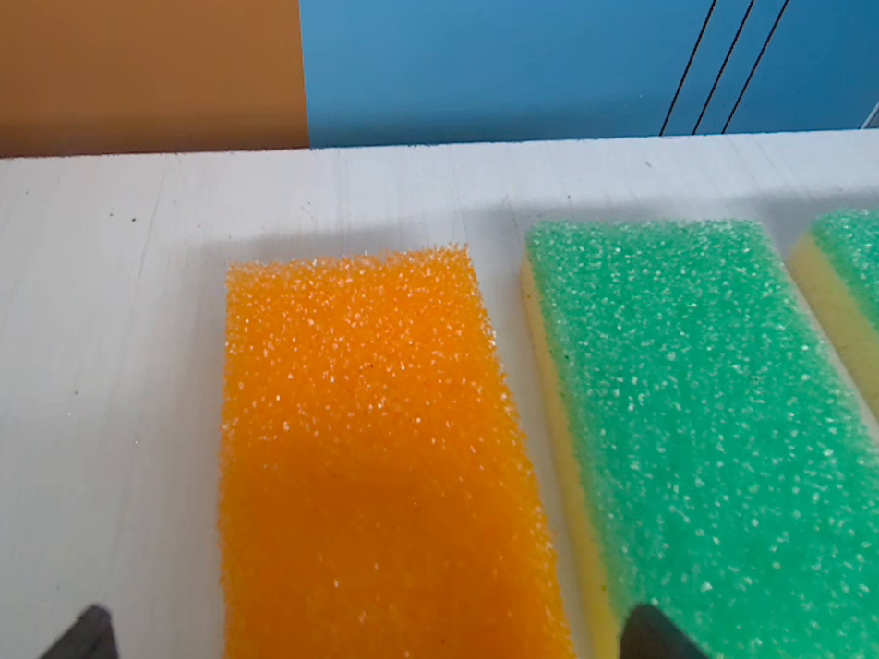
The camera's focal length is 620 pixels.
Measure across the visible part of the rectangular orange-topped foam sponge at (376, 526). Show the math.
Physical size ≈ 6.5 cm
Endpoints: (222, 555), (538, 496)
Apparent size = sqrt((538 - 222)^2 + (555 - 496)^2) = 321 px
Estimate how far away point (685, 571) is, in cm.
12.1
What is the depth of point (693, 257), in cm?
17.2
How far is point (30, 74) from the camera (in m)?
0.366
